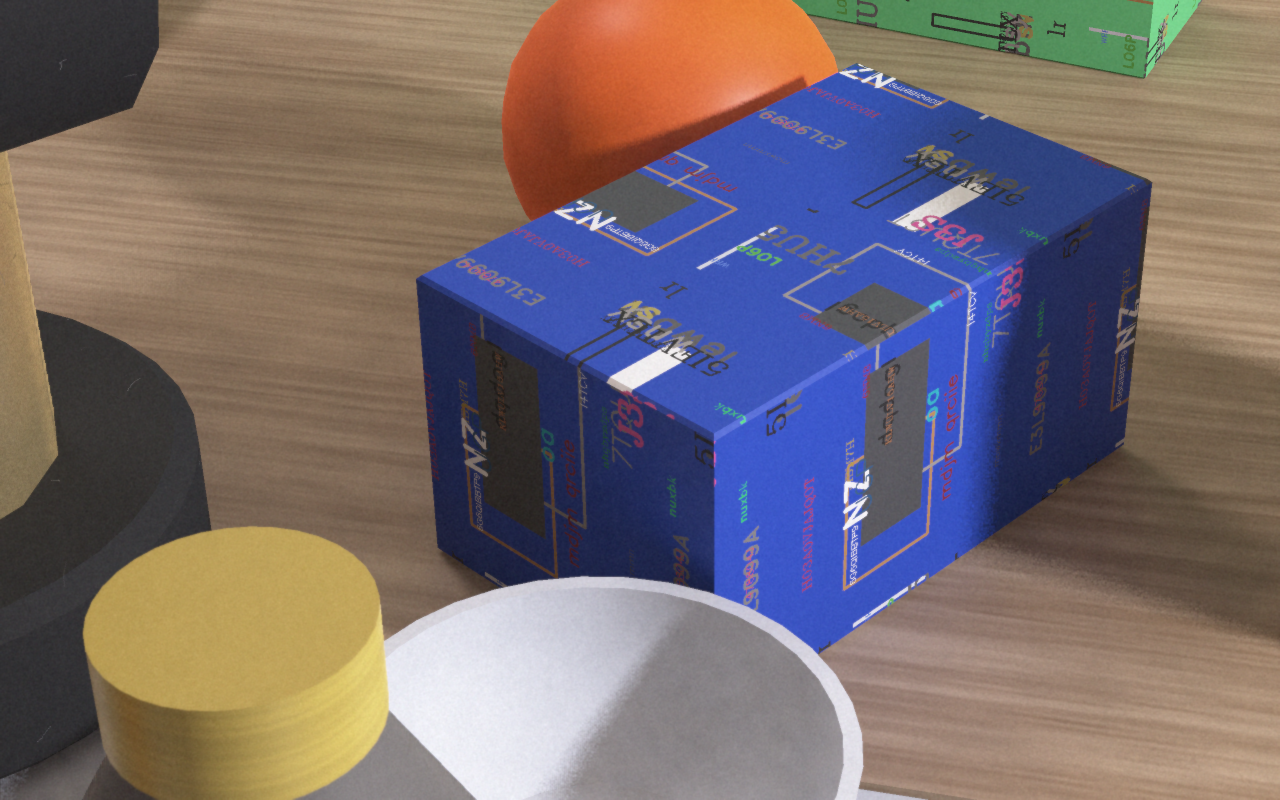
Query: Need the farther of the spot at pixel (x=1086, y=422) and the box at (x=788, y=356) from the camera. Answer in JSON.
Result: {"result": "spot at pixel (x=1086, y=422)"}
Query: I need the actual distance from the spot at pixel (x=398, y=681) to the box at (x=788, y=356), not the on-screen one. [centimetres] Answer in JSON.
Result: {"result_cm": 9}
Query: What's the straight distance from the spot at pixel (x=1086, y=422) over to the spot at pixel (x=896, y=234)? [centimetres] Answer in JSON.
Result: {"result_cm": 6}
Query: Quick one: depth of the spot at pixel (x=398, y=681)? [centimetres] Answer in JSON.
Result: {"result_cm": 41}
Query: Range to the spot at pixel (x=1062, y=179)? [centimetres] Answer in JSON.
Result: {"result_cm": 47}
